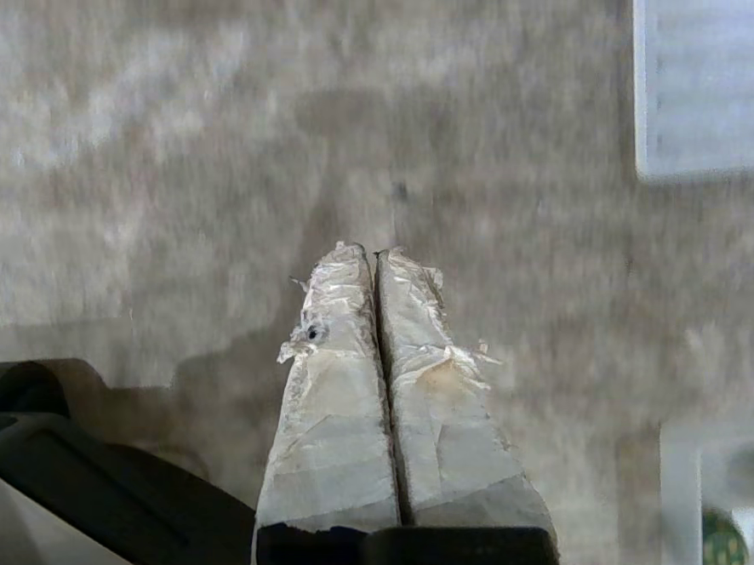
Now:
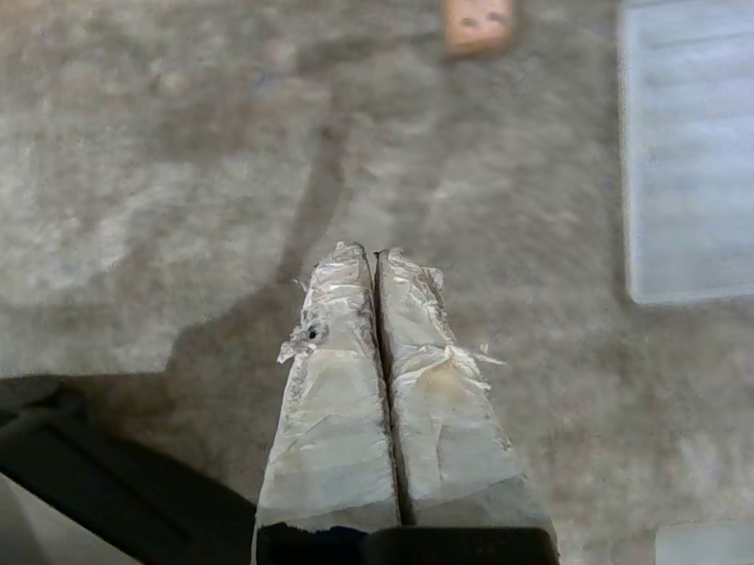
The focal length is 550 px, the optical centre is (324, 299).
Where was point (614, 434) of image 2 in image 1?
[618, 322]
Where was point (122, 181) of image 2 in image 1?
[115, 52]
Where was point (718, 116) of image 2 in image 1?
out of view
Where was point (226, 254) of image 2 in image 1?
[220, 129]
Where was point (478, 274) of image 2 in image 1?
[480, 150]
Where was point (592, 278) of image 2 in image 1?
[598, 155]
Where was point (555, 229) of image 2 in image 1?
[560, 102]
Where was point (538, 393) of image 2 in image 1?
[540, 277]
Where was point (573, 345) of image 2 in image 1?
[577, 226]
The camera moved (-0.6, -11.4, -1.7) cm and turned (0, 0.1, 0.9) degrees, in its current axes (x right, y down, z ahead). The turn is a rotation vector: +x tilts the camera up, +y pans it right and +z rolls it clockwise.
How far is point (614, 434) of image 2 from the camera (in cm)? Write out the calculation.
Same point in image 1: (618, 322)
Lens distortion: small
With the camera's turn undone = (618, 322) rotated by (0, -0.1, -0.9) degrees = (617, 317)
Shift in y = 317 - 434 = -117 px
Pixels from centre = 317 - 299 = 18 px
Depth = (focal length × move down - pixels from centre × move ahead) / shift = (550 × (-11.4) - 18 × (-1.7)) / (-117) = (-6270 - (-30.6)) / (-117) = -6239.4 / (-117) = 53.3 cm
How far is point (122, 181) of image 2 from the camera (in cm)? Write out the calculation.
Same point in image 1: (115, 52)
Lens distortion: small
With the camera's turn undone = (115, 52) rotated by (0, -0.1, -0.9) degrees = (110, 55)
Shift in y = 55 - 181 = -126 px
Pixels from centre = 55 - 299 = -244 px
Depth = (focal length × move down - pixels from centre × move ahead) / shift = (550 × (-11.4) - (-244) × (-1.7)) / (-126) = (-6270 - 414.8) / (-126) = -6684.8 / (-126) = 53.1 cm
